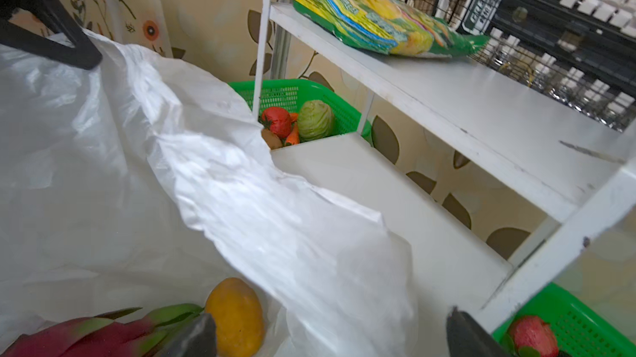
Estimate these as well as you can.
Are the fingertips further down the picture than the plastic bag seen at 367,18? Yes.
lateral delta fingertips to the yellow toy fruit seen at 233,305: Left 11.3cm.
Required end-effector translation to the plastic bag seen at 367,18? Right 2.9cm; up 8.4cm; forward 18.6cm.
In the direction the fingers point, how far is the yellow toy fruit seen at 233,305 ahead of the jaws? 16.7cm.
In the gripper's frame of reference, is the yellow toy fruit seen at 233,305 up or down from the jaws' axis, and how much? Down 19.6cm.
